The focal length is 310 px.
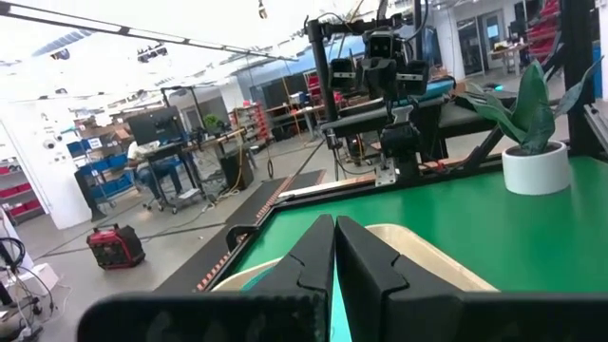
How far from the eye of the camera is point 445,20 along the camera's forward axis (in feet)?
13.622

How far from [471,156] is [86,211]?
5442mm

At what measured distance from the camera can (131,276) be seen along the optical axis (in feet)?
8.291

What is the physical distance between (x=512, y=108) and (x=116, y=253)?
11.026 ft

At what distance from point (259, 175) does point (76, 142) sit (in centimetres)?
297.6

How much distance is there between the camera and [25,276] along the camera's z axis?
2.680 m

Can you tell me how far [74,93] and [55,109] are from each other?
1.165ft

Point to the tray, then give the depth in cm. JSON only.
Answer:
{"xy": [427, 258], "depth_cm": 45.0}

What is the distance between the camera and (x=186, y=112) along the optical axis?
4.860 metres

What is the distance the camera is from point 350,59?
58.9 cm

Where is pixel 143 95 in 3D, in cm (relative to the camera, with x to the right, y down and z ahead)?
(-269.0, -129.6, 505.1)

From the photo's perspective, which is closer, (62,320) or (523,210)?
(523,210)

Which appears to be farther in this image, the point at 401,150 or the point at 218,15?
the point at 218,15

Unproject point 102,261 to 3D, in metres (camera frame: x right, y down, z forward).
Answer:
(-1.989, 0.854, 2.963)

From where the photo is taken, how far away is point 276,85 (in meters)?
5.154

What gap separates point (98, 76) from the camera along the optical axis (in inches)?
187.66

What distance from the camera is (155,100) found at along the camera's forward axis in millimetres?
5130
